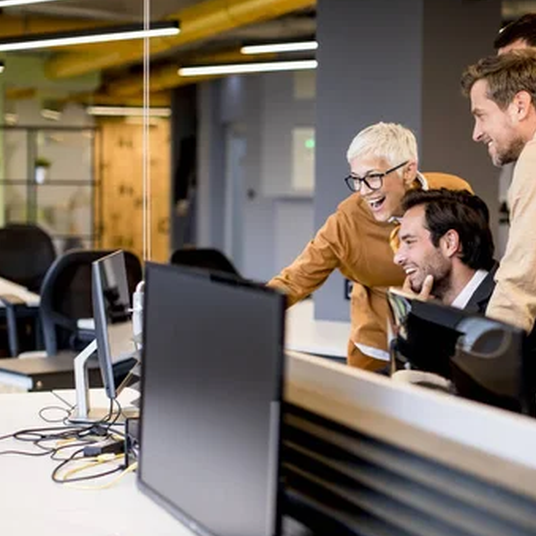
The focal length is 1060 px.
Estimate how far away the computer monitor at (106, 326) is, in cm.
243.0
